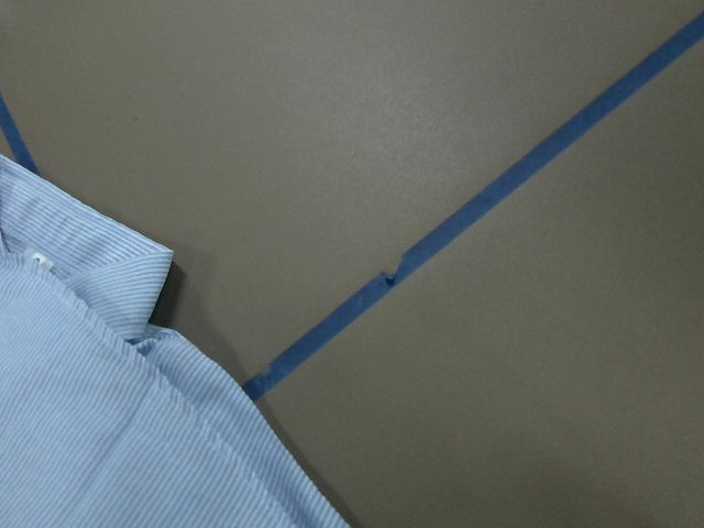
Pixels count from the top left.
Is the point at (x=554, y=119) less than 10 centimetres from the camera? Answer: No.
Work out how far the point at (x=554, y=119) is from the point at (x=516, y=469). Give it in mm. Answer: Around 157 millimetres.
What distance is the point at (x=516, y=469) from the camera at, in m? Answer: Close to 0.193 metres.
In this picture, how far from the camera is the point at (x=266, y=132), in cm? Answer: 28.2 centimetres, roughly.
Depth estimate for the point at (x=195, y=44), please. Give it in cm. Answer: Around 32.1 centimetres.
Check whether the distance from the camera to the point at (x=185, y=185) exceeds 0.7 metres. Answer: No.
